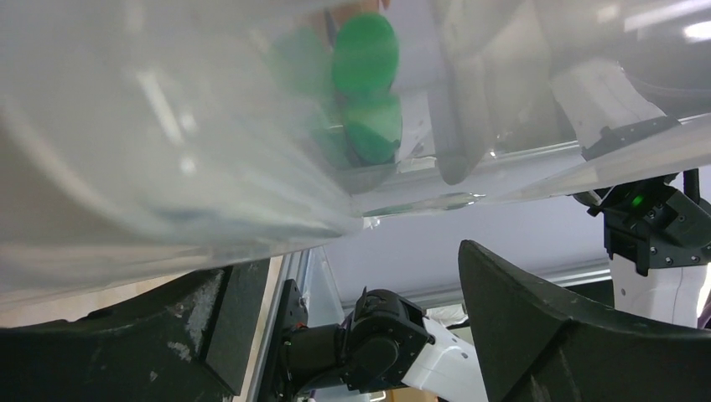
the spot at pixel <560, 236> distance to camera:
70.7 cm
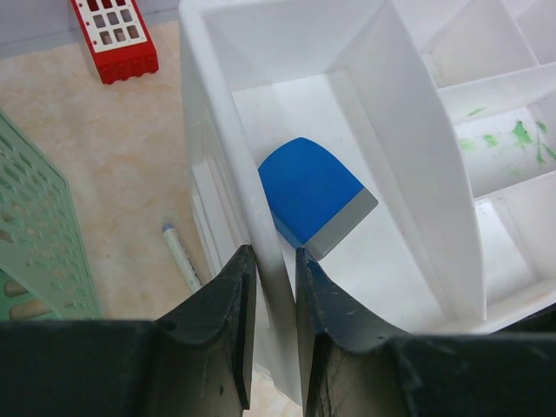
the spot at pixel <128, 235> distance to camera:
37.0 cm
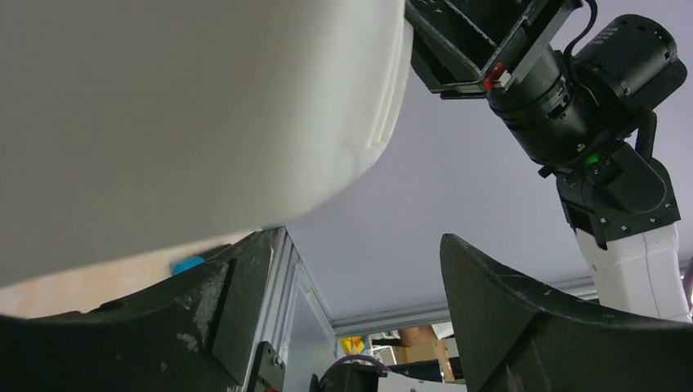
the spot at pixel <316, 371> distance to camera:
62.9 cm
